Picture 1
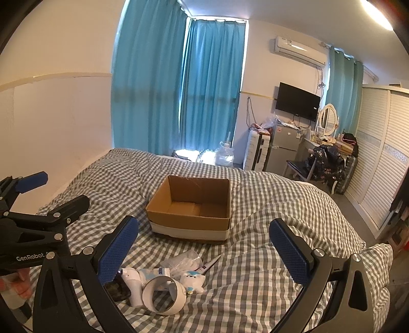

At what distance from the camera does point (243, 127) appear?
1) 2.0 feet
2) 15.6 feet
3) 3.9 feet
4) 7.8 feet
4
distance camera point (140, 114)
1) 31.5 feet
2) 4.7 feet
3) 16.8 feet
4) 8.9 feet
2
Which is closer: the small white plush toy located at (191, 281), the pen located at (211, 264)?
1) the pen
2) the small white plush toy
2
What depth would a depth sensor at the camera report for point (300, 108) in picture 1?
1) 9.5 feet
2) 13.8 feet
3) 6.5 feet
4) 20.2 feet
3
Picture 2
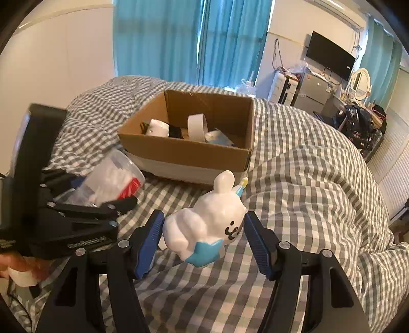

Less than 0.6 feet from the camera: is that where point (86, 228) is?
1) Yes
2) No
1
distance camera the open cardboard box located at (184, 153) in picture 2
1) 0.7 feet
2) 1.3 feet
1
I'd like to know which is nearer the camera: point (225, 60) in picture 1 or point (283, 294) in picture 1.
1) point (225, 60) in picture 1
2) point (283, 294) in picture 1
2
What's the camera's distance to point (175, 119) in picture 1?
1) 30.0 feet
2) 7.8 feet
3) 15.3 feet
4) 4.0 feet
2
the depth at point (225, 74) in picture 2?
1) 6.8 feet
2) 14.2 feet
1
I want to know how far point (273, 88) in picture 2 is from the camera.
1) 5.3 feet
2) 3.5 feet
1
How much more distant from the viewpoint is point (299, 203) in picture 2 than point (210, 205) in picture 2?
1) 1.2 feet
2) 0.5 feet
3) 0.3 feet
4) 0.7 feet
3
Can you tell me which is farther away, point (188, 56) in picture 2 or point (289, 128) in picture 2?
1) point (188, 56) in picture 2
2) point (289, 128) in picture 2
1
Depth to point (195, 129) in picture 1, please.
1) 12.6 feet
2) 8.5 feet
2
